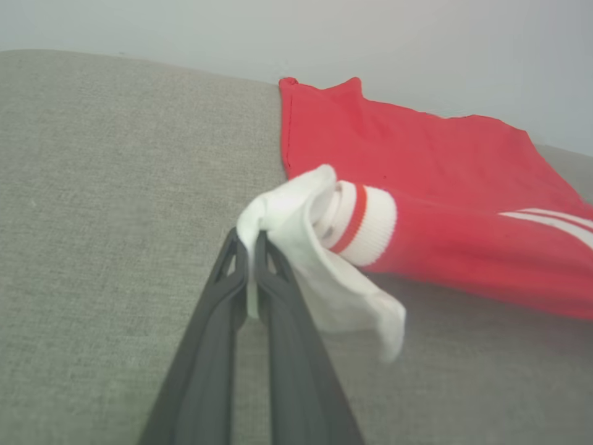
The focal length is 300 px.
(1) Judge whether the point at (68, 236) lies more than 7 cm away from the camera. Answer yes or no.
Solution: Yes
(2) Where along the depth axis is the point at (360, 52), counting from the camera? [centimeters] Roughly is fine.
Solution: Approx. 50 cm
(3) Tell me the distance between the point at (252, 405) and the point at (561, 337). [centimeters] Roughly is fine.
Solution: Approx. 21 cm
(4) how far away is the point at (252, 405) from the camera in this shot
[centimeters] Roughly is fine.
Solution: Approx. 14 cm
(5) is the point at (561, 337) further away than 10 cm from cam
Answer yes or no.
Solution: Yes
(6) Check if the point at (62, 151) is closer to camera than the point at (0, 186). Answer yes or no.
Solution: No
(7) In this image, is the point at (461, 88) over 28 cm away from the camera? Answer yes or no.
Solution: Yes
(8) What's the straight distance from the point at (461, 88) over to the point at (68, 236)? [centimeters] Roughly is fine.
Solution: Approx. 64 cm
